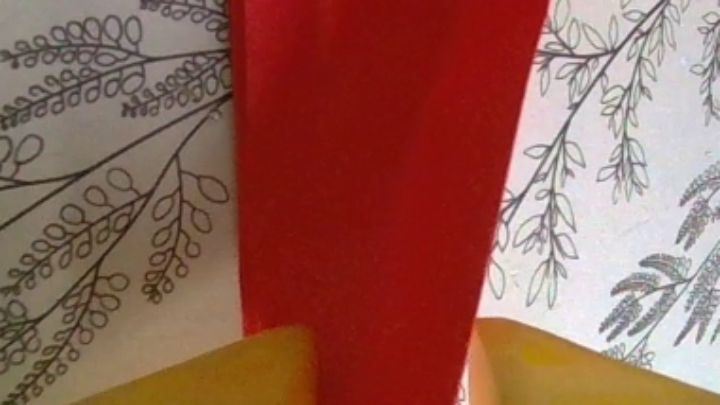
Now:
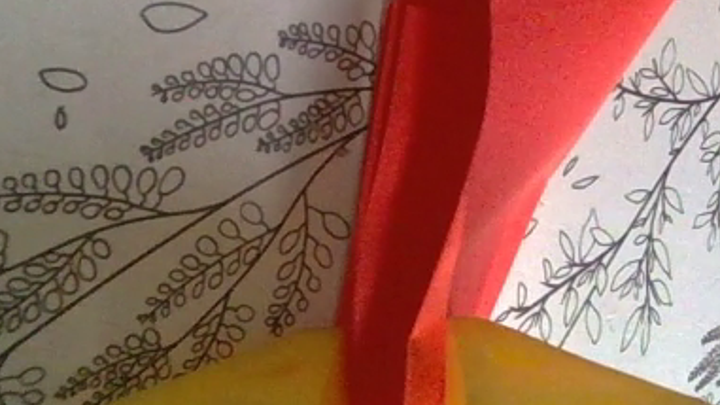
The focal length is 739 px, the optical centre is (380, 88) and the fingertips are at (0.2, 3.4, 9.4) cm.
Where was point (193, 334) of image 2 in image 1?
[63, 304]
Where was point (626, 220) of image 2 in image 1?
[526, 176]
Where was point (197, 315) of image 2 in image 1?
[66, 285]
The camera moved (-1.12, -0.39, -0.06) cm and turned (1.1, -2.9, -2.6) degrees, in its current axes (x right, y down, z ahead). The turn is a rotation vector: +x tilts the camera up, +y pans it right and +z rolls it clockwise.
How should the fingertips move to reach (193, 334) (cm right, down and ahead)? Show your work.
Match in image 1: (63, 304)
Lens distortion: small
Corrected for the turn = (63, 304) rotated by (-1.1, 2.9, 2.6) degrees = (95, 301)
Shift in x = 95 - 193 = -98 px
Pixels from centre = 95 - 380 = -285 px
Depth = (focal length * move right - pixels from centre * move ahead) / shift = (739 * (-1.12) - (-285) * (-0.06)) / (-98) = (-827.68 - 17.1) / (-98) = -844.78 / (-98) = 8.6 cm
Right of the camera = (x - centre x) * depth / focal length = (193 - 380) * 8.6 / 739 = -2.2 cm
Down from the camera = (y - centre y) * depth / focal length = (334 - 88) * 8.6 / 739 = 2.9 cm
Offset = (right, down, depth) - fingertips = (-2.2, 2.9, 8.6) - (0.2, 3.4, 9.4) = (-2.4, -0.5, -0.8) cm
Between the fingers? maybe
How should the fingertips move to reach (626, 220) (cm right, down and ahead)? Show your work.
Match in image 1: (526, 176)
Lens distortion: small
Corrected for the turn = (526, 176) rotated by (-1.1, 2.9, 2.6) degrees = (561, 199)
Shift in x = 561 - 626 = -65 px
Pixels from centre = 561 - 380 = 181 px
Depth = (focal length * move right - pixels from centre * move ahead) / shift = (739 * (-1.12) - 181 * (-0.06)) / (-65) = (-827.68 - (-10.86)) / (-65) = -816.82 / (-65) = 12.6 cm
Right of the camera = (x - centre x) * depth / focal length = (626 - 380) * 12.6 / 739 = 4.2 cm
Down from the camera = (y - centre y) * depth / focal length = (220 - 88) * 12.6 / 739 = 2.3 cm
Offset = (right, down, depth) - fingertips = (4.2, 2.3, 12.6) - (0.2, 3.4, 9.4) = (4.0, -1.1, 3.2) cm
Between the fingers? no
